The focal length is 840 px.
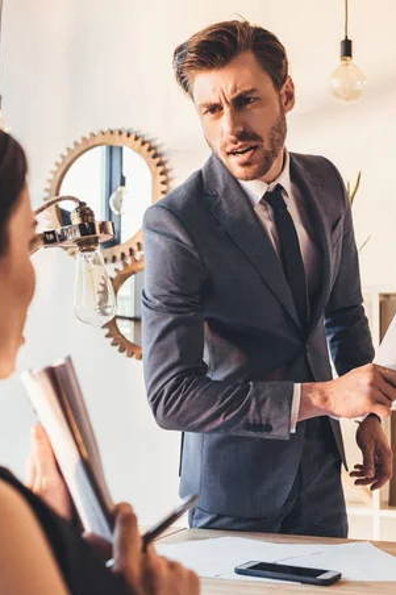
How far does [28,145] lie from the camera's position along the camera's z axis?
429 centimetres

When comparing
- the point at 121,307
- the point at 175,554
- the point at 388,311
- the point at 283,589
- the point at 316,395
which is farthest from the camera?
the point at 121,307

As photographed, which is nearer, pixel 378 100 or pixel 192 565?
pixel 192 565

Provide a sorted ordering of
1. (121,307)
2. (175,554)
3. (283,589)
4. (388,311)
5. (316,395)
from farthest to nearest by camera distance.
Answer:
(121,307), (388,311), (316,395), (175,554), (283,589)

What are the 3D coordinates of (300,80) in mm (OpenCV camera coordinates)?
(456, -961, 3804)

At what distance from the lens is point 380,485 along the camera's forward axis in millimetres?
1756

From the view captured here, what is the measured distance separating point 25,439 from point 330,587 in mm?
3146

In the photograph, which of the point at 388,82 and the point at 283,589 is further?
the point at 388,82

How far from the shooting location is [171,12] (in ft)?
13.5

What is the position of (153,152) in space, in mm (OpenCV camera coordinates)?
(-211, -684, 4007)

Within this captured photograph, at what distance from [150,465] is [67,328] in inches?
30.9

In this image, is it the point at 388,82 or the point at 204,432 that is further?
the point at 388,82

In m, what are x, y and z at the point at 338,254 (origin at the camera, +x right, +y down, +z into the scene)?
(0.33, -0.10, 2.00)

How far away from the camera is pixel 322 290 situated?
6.06ft

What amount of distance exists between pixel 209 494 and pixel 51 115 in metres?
3.01

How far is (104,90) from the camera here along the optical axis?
4184 mm

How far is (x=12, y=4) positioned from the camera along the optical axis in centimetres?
444

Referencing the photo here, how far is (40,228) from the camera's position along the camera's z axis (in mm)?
4591

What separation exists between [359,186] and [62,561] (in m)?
3.18

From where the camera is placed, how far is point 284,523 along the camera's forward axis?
1678 millimetres

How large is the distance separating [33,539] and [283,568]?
75cm

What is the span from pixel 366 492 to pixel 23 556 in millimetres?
2831

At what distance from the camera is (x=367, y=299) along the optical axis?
3378 mm
